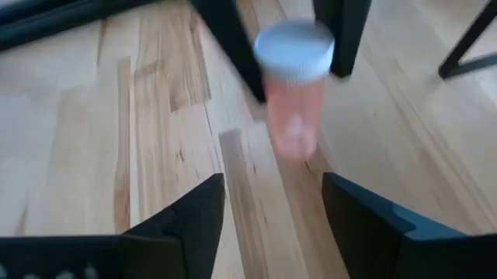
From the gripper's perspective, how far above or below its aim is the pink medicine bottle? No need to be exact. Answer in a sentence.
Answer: Offset is 2 in up.
